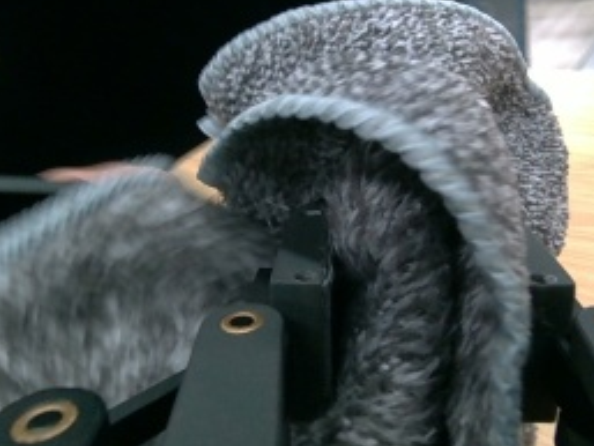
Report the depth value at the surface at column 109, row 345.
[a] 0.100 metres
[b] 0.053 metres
[a]
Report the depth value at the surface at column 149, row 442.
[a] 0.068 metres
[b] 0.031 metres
[a]
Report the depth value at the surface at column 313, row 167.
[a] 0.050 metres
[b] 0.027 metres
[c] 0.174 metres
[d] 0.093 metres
[d]
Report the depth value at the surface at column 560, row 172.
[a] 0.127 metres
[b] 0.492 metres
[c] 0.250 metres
[a]
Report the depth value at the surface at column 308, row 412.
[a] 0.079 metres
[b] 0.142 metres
[a]
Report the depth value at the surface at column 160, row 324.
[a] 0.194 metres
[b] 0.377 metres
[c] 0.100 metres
[c]
